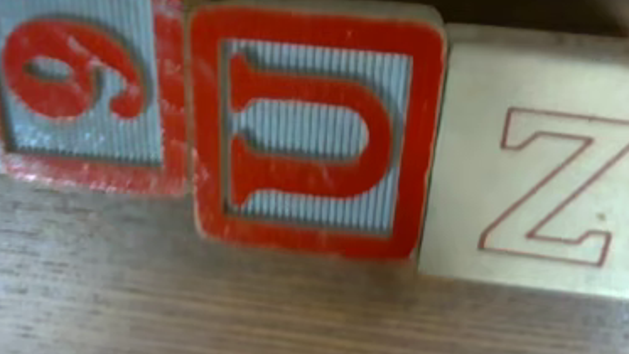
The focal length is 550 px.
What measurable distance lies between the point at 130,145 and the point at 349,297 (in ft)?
0.183

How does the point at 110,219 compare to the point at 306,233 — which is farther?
the point at 110,219

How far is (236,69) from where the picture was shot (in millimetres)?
67

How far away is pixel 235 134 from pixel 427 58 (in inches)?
0.98

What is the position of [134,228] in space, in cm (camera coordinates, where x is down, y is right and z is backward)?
(1.1, -3.7, -11.3)

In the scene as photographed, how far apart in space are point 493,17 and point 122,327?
99mm

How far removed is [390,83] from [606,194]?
29 millimetres

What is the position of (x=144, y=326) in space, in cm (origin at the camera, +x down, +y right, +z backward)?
(3.3, -3.8, -12.2)

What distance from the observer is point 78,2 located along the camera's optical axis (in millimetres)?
68

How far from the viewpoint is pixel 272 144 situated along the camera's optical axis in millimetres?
69

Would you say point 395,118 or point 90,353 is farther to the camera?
point 90,353

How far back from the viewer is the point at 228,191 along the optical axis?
0.238ft

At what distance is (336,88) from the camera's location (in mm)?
65

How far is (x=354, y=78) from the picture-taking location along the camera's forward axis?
0.064 meters

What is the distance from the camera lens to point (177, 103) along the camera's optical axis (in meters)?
0.070

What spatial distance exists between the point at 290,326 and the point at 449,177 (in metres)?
0.061

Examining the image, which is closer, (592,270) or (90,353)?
(592,270)

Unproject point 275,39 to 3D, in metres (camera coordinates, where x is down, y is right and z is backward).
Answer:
(-0.016, -0.004, -0.065)

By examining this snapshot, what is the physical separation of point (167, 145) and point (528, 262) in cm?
4.9

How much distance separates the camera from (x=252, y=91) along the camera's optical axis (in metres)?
0.067

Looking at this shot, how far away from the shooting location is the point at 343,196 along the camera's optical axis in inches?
2.75
